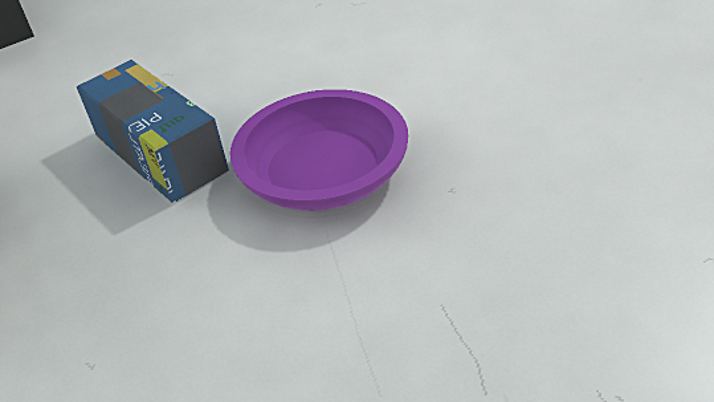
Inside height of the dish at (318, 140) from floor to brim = 0.010 m
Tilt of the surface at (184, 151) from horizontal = 90°
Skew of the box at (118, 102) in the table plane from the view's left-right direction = 49°
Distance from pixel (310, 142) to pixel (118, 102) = 0.070 m
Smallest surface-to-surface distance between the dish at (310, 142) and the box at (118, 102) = 0.004 m
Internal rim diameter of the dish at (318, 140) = 0.052 m
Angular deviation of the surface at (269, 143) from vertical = 42°
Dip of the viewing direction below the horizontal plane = 41°
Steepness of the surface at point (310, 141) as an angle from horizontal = 1°
